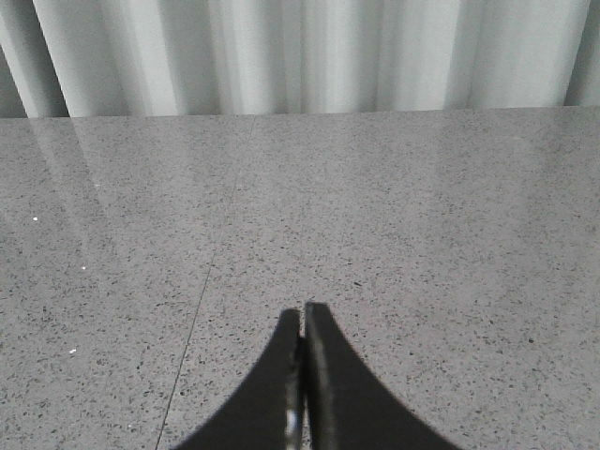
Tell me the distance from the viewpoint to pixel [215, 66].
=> Looks like 0.678 meters.
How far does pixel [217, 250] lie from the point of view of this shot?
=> Its depth is about 0.414 meters.
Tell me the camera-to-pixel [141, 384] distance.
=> It's about 0.302 meters away.
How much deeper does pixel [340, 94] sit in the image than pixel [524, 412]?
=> Something like 0.384 meters.
